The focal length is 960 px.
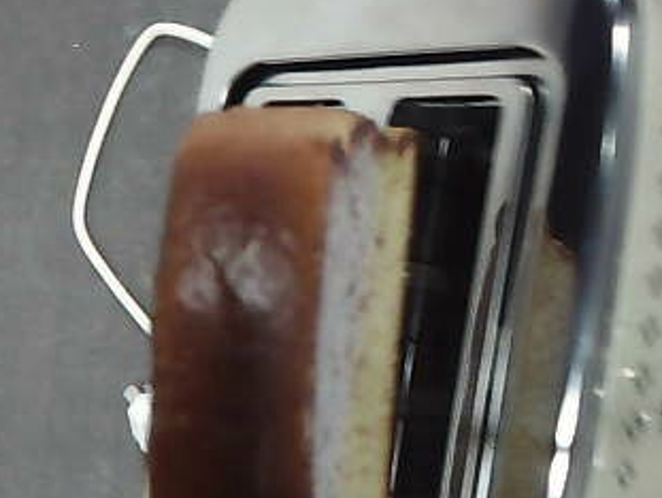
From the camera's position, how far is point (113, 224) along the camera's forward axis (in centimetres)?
63.5

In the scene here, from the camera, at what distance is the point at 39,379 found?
0.67 metres

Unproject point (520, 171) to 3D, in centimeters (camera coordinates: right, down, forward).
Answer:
(5.0, -2.0, 26.5)

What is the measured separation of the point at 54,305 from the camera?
66.7 cm

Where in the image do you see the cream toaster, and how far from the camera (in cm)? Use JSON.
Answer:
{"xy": [654, 367], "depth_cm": 28.0}

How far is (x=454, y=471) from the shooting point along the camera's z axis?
0.26 m

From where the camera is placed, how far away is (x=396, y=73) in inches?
11.56

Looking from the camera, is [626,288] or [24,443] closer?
[626,288]

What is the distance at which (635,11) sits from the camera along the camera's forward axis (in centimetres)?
26.2

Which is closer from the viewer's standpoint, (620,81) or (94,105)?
(620,81)

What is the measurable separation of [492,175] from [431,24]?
0.162 feet

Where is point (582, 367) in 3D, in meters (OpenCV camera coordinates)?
(0.063, 0.030, 0.251)

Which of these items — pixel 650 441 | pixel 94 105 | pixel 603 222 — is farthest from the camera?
pixel 94 105

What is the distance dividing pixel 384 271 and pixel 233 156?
0.178 feet

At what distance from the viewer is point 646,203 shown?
0.872 feet

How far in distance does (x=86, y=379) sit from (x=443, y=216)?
0.42 meters

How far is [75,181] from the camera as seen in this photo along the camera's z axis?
0.67m

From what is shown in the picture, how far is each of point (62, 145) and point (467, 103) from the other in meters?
0.46

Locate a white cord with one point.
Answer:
(84,192)
